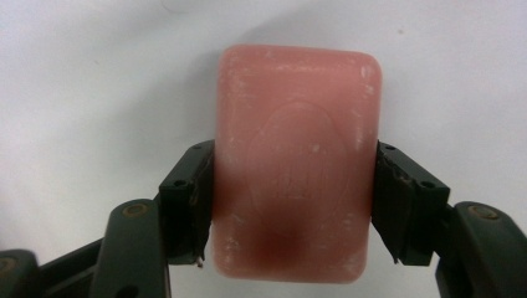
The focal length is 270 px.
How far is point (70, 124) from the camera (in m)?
0.113
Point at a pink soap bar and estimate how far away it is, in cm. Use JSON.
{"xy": [298, 93], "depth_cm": 7.1}
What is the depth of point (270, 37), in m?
0.110
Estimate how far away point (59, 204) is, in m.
0.116
